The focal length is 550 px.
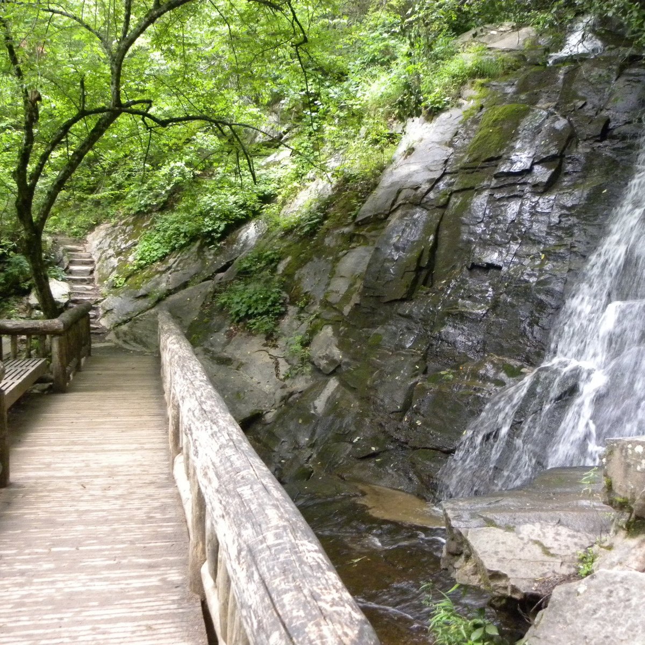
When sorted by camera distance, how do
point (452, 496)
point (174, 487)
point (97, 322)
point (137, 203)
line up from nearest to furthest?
point (174, 487) → point (452, 496) → point (97, 322) → point (137, 203)

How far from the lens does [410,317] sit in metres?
8.75

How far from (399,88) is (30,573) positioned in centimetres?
1137

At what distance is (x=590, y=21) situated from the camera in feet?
32.4

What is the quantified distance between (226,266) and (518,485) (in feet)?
28.9

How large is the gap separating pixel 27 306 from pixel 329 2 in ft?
34.4

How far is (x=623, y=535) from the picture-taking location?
3539 mm

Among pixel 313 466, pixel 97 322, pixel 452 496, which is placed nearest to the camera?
pixel 452 496

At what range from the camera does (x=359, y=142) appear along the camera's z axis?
12055 mm

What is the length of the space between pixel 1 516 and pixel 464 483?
16.1 ft

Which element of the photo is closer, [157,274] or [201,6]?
[201,6]

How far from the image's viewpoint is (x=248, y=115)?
11.5 meters

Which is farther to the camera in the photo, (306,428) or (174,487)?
(306,428)

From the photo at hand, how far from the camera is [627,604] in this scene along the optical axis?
2781mm

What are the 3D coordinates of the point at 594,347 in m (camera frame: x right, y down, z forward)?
(3.57, 0.33, 7.16)

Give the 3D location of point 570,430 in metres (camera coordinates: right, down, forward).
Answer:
(2.88, 1.25, 6.36)

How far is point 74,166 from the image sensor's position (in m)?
8.27

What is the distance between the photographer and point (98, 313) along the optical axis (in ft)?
46.6

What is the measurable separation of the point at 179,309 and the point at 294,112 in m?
7.06

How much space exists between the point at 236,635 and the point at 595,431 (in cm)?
533

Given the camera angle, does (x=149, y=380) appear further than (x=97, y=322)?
No

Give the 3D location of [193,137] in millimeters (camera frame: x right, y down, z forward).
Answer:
(-2687, -3838, 11359)

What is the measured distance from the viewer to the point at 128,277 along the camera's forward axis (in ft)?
48.2
